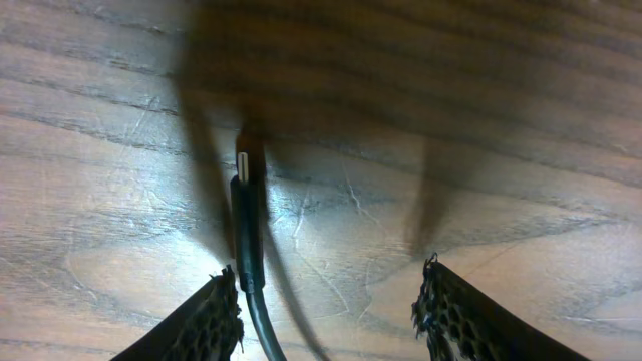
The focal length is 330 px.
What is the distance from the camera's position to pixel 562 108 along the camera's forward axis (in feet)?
0.277

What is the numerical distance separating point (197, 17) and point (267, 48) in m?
0.015

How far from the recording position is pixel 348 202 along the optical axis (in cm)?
9.3

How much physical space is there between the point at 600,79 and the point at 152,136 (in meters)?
0.112

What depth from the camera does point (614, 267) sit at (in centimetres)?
11.8

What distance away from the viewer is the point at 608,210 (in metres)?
0.104

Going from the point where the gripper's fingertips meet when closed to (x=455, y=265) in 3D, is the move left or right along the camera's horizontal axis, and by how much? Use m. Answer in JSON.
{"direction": "right", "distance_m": 0.047}

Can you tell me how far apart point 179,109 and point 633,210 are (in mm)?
140

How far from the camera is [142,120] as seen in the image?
7.7 cm

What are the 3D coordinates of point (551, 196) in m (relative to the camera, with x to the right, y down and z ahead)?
(0.071, 0.005, 0.099)

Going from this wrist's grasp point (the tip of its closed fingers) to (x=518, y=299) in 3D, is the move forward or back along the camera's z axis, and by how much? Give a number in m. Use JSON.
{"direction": "forward", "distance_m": 0.028}

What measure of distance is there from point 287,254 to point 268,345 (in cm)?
3.5

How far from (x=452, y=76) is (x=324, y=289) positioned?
7.6 cm

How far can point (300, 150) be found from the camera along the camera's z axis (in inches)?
3.32

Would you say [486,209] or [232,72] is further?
[486,209]

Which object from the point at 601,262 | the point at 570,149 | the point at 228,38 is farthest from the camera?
the point at 601,262

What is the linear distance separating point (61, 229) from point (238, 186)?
0.053m

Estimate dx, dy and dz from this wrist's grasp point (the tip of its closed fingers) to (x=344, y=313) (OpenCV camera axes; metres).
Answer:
(0.010, 0.014, 0.023)

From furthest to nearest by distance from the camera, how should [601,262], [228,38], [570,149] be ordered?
[601,262] → [570,149] → [228,38]

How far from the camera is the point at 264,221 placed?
9.4cm

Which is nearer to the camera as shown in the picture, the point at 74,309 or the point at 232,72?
the point at 232,72

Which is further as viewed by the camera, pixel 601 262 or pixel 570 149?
pixel 601 262

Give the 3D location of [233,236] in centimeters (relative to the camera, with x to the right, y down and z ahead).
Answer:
(-2.5, 1.7, 9.6)

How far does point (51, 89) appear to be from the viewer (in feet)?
0.235

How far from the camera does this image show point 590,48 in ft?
0.252

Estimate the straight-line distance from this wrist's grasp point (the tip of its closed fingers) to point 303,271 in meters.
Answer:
0.013

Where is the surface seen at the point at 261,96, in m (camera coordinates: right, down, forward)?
(-0.013, -0.019, 0.077)
